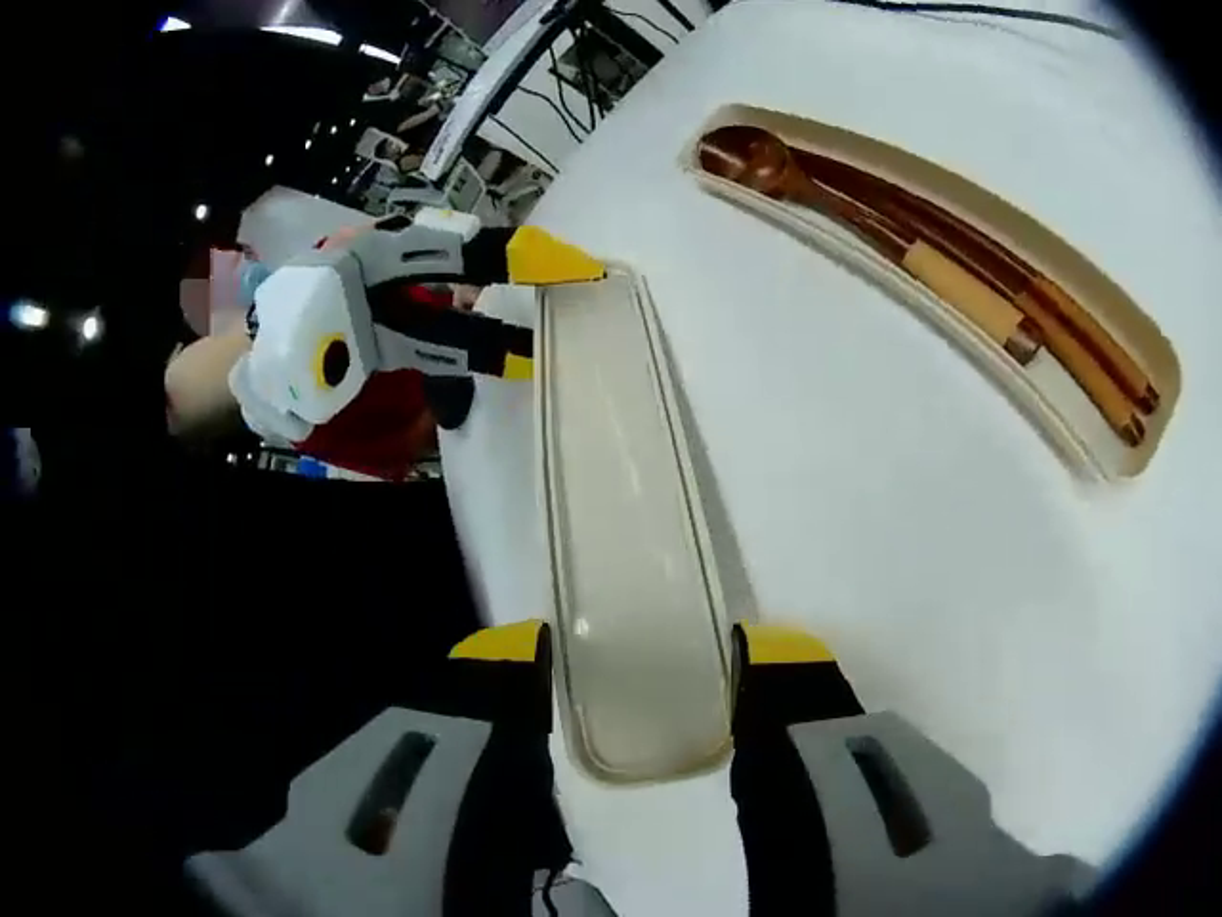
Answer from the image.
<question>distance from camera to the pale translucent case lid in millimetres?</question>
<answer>Roughly 120 mm.</answer>
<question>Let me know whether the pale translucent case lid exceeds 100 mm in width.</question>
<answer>No.</answer>
